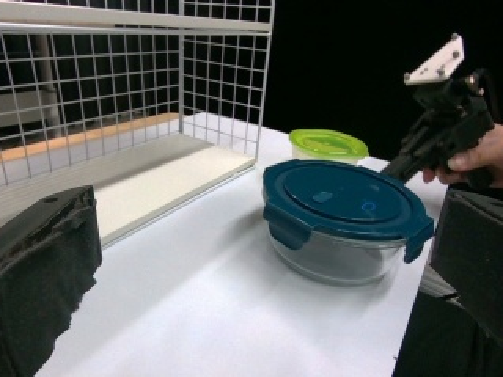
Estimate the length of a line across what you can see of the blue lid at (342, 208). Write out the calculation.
Physical span ≈ 14.2 cm
Edges: (266, 200), (431, 218)
Span in the image = √((431 - 266)² + (218 - 200)²) = 166 px
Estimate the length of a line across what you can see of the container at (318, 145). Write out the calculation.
Physical span ≈ 9.9 cm
Edges: (290, 141), (367, 149)
Span in the image = √((367 - 290)² + (149 - 141)²) = 77 px
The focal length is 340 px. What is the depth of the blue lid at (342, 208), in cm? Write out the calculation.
Depth = focal length × physical span / span in the image = 340 × 14.2 / 166 = 29.1 cm
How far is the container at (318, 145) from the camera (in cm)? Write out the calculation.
Depth = focal length × physical span / span in the image = 340 × 9.9 / 77 = 43.7 cm
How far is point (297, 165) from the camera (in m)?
0.36
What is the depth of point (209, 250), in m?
0.33
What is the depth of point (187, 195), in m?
0.40
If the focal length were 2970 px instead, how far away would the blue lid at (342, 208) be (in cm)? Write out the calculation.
Depth = focal length × physical span / span in the image = 2970 × 14.2 / 166 = 254.1 cm
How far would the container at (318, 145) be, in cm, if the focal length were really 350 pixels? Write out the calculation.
Depth = focal length × physical span / span in the image = 350 × 9.9 / 77 = 45.0 cm
